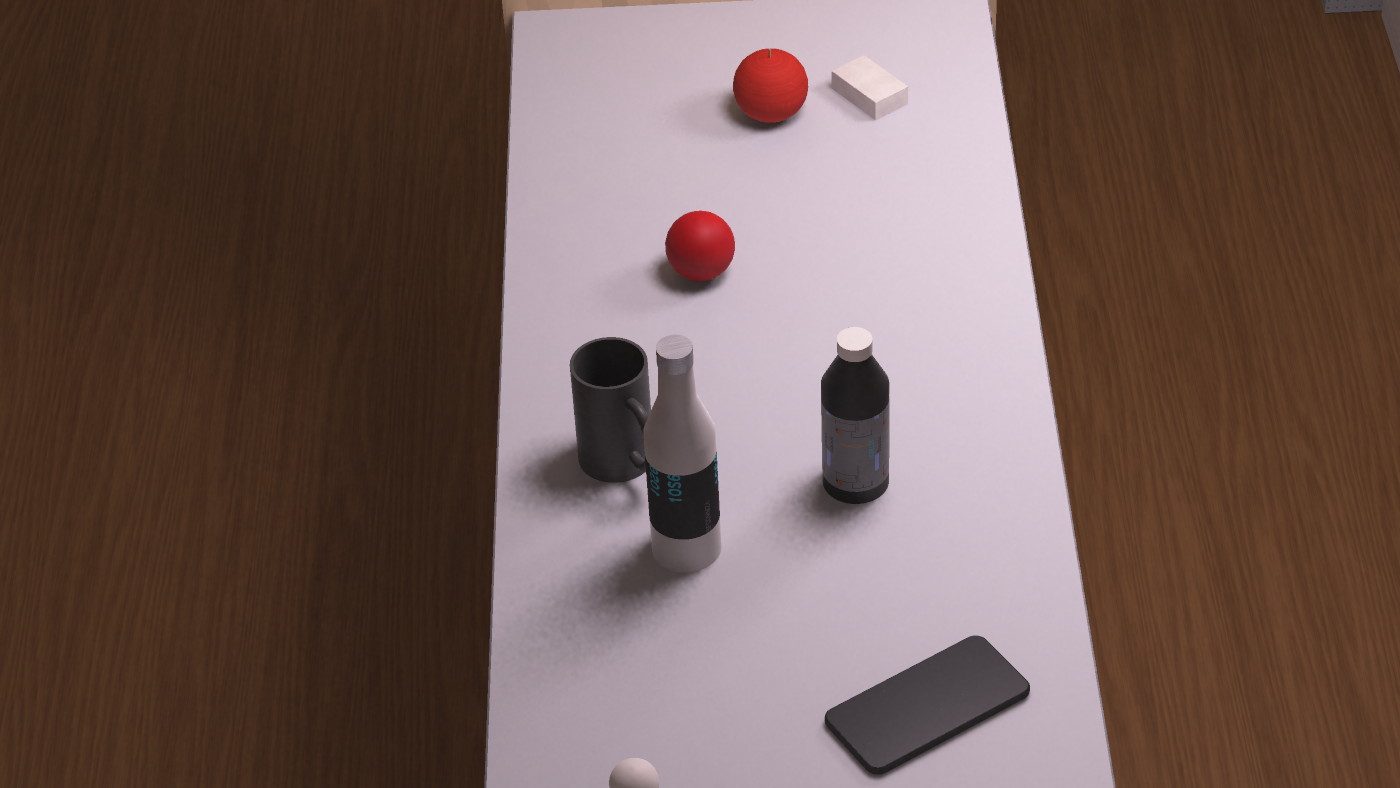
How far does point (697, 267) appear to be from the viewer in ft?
9.378

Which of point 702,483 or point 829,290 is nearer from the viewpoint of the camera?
point 702,483

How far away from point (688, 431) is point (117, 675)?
1.278 metres

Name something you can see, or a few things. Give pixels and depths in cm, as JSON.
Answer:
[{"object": "ball", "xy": [700, 245], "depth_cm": 285.0}, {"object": "phone", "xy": [926, 704], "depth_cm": 248.2}]

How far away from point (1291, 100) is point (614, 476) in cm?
188.5

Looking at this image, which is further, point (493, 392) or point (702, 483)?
point (493, 392)

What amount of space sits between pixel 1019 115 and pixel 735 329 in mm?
1529

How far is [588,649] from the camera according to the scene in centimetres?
255.3

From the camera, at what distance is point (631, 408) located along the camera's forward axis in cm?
263.0

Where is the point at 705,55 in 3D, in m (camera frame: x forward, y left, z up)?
(3.161, -0.006, 0.349)

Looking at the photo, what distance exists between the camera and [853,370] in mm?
2580

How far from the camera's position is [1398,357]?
387.8 cm

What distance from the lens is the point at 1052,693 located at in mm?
2496

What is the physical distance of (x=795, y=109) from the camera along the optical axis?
304.8 cm

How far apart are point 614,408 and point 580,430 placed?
0.052 metres

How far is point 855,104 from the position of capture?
10.125ft

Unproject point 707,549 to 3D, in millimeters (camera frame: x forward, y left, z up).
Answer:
(2605, -6, -132)
